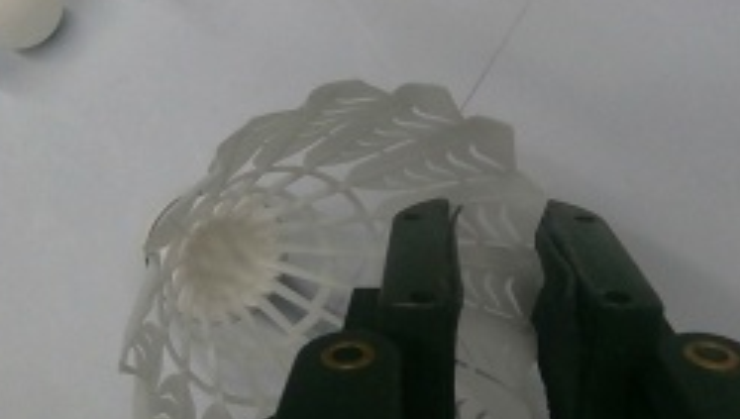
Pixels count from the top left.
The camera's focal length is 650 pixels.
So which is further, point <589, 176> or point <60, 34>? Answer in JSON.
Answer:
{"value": "point <60, 34>"}
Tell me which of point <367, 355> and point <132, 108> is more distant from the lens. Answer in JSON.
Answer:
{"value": "point <132, 108>"}
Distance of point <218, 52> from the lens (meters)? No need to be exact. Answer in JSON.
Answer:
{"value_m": 0.17}
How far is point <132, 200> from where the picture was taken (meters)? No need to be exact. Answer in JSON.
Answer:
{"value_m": 0.16}
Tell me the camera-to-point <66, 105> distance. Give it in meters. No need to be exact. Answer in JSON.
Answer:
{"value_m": 0.17}
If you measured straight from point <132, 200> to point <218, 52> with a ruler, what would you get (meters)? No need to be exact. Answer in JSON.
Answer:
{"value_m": 0.04}
